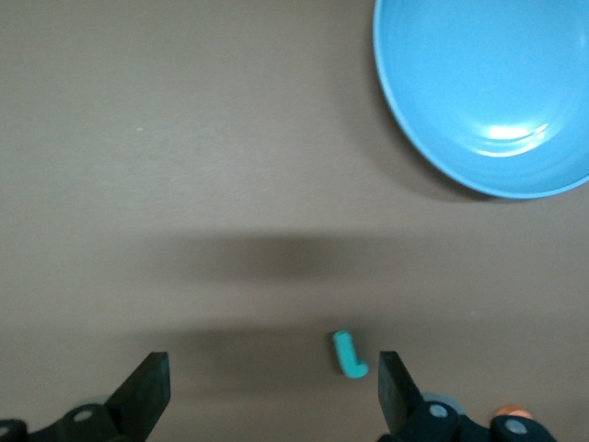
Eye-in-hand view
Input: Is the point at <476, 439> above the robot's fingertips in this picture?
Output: no
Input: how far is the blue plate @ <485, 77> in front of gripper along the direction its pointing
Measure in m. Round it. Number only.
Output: 0.10
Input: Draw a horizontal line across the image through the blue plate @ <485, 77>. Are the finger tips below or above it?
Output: below
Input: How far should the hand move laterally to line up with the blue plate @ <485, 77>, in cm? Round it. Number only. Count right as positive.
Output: 14
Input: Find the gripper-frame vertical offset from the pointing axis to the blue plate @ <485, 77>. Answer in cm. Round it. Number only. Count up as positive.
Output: 16
